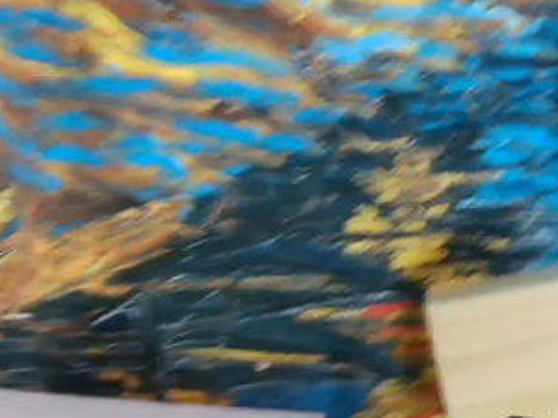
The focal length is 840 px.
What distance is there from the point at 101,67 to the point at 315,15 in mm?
96

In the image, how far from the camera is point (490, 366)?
0.306 metres

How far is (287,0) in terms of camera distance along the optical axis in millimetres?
370

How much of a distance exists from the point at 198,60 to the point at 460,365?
175 millimetres

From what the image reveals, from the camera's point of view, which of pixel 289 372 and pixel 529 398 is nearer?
pixel 529 398

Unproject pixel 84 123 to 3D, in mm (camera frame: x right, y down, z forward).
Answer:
(-83, -37, 385)

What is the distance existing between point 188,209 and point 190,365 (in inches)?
2.72

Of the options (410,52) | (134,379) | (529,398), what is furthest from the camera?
(134,379)

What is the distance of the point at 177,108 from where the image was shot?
38.0 centimetres

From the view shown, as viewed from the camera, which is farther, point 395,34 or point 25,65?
point 25,65

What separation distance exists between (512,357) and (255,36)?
17.7 cm

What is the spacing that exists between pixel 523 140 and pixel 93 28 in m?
0.192

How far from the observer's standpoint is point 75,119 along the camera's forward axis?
38.5 cm

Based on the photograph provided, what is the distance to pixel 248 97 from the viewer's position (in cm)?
37.5

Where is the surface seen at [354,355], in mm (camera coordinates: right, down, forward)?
(33, 65, 369)

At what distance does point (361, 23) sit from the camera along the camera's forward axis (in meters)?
0.365

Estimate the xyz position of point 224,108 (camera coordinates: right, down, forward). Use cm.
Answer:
(-2.4, -4.4, 37.7)

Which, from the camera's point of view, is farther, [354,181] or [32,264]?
[32,264]

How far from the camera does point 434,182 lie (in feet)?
1.184

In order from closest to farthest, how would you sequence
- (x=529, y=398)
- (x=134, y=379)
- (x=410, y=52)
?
(x=529, y=398), (x=410, y=52), (x=134, y=379)

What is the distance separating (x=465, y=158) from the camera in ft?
1.173

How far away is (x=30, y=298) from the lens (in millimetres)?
392

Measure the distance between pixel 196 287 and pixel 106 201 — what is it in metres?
0.054
